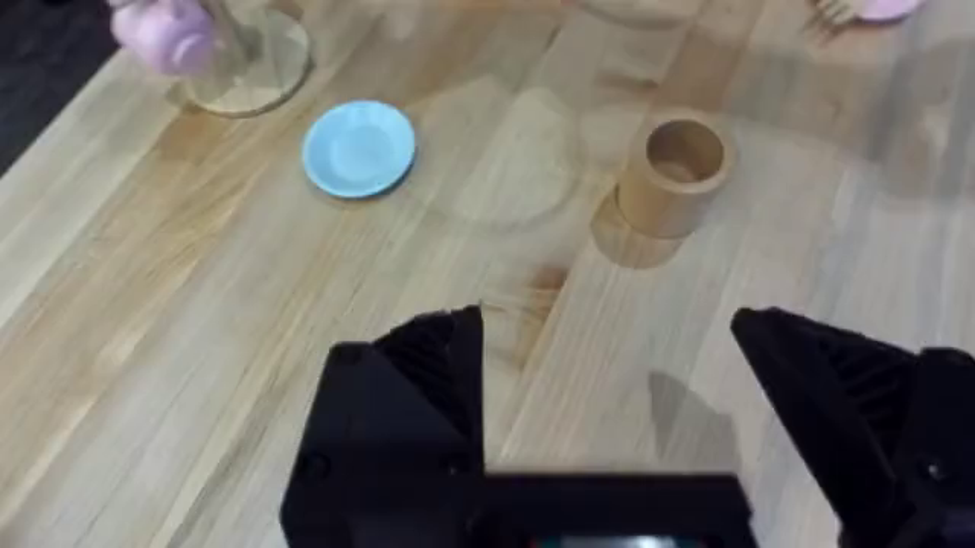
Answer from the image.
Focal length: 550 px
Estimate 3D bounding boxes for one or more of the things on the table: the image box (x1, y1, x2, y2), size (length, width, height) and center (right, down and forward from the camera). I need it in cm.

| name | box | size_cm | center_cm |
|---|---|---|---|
| wooden cup | [617, 110, 734, 239] | [6.1, 5.4, 5.7] | [11.3, -5.8, 34.6] |

